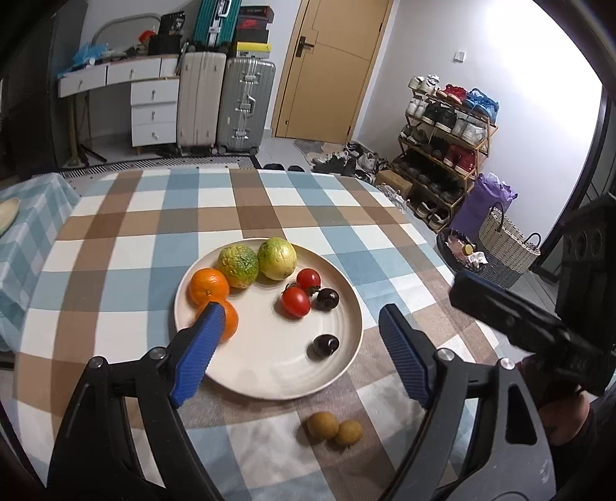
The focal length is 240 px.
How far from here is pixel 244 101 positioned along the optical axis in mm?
1483

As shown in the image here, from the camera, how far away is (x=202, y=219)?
0.389 meters

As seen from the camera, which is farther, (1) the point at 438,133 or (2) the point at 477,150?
(1) the point at 438,133

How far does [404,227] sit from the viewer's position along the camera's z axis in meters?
0.538

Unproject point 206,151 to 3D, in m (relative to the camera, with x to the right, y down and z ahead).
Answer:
(-0.762, -0.723, 1.693)

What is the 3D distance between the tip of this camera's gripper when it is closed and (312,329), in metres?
0.164

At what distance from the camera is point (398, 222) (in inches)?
21.59

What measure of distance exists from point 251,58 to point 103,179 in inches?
57.81

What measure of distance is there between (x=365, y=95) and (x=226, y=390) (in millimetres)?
3166

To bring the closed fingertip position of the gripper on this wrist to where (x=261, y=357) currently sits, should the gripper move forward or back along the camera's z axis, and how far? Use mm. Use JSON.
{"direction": "forward", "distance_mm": 106}

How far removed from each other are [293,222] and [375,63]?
2.899m

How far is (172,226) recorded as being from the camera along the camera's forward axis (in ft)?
1.176

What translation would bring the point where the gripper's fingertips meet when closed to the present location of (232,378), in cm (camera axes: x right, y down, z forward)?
(-7.1, 10.3, 7.4)

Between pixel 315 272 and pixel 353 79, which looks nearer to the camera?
pixel 315 272

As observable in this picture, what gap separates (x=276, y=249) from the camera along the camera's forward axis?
0.298 metres

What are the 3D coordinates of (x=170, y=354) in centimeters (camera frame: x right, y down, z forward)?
(-5.1, 4.4, 7.4)

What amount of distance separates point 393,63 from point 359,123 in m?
0.971

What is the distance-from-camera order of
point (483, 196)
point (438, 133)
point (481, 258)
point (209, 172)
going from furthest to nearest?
point (438, 133), point (483, 196), point (481, 258), point (209, 172)

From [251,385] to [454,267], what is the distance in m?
0.942

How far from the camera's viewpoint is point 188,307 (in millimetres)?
247

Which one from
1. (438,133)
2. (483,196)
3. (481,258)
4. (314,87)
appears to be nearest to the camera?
(481,258)

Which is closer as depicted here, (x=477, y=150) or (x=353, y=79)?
(x=477, y=150)

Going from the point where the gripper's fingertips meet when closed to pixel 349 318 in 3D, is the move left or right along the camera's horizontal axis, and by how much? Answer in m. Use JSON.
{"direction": "right", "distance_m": 0.060}

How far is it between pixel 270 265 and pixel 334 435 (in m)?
0.212

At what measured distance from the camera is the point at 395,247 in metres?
0.461

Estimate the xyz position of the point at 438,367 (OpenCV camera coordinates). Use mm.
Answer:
(50, 46, 68)

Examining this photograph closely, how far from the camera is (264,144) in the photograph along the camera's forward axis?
2192 millimetres
